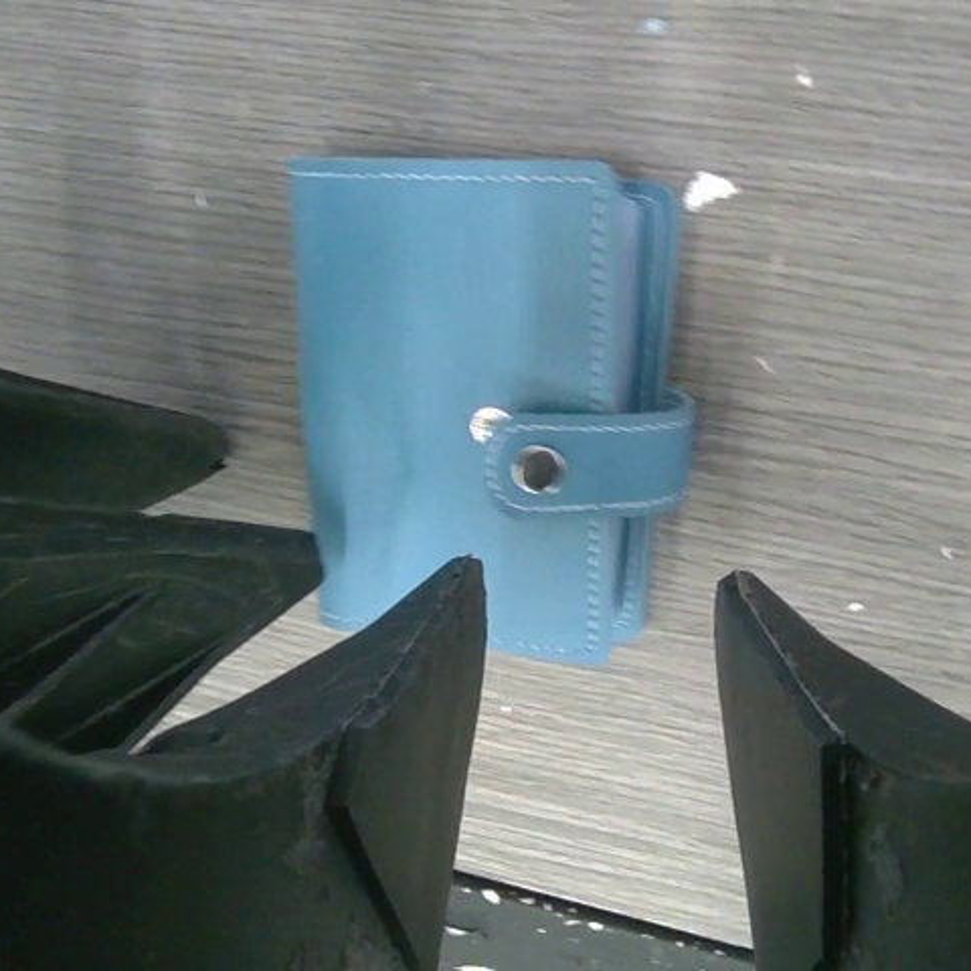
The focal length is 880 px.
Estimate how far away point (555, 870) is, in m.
0.24
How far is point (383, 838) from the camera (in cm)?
8.5
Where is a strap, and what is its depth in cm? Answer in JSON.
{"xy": [595, 464], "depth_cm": 17.4}
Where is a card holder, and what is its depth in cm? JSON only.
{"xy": [494, 419], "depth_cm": 17.7}
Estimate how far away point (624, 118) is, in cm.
17.6
